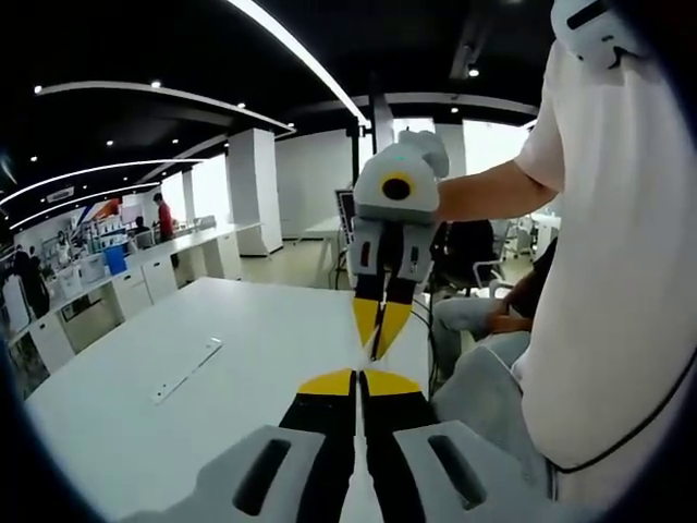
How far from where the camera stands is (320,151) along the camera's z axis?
4456mm

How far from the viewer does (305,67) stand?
2.143 metres

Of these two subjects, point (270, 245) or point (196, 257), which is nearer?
point (196, 257)

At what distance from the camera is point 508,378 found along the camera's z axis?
0.251 meters

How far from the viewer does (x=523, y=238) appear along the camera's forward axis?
10.836ft

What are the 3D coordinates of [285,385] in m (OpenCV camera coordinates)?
(-0.158, 0.282, 0.456)

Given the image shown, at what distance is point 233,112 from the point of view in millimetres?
2965

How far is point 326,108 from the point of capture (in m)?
3.381

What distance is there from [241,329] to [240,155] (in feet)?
14.275

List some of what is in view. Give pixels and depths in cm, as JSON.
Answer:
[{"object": "flat strip", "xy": [187, 368], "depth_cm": 46.0}, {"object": "bench", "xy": [218, 327], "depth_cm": 67.3}]

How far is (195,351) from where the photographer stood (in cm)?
53.6

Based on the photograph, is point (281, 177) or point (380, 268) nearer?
point (380, 268)

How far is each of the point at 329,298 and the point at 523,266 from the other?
3532 mm

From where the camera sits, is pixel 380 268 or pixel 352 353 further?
pixel 352 353

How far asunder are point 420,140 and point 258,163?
4.535 m

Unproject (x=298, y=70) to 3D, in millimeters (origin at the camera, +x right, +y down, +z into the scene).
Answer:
(-744, -2534, 2192)

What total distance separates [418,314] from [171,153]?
645.7 centimetres

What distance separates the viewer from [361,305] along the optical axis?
18.5cm
